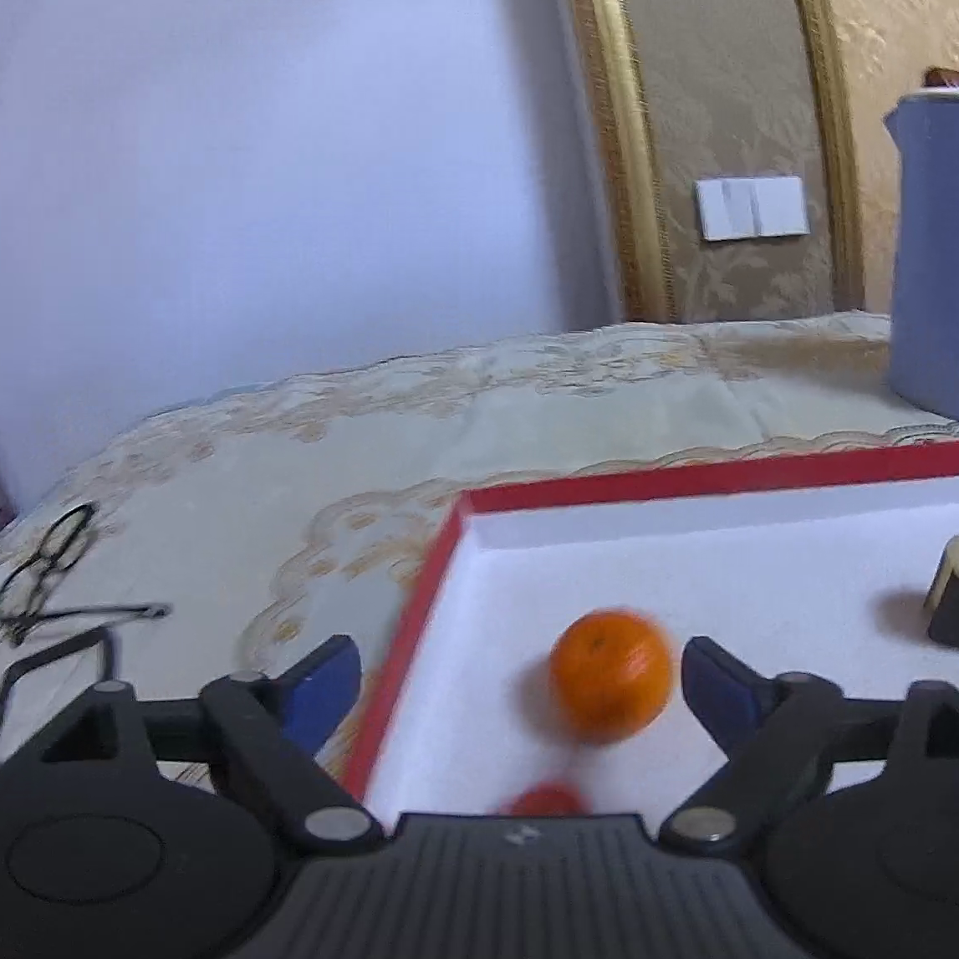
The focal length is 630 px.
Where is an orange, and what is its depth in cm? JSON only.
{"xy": [611, 665], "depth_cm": 19.4}
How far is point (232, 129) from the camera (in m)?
0.745
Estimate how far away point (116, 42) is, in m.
0.632
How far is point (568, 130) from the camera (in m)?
0.811
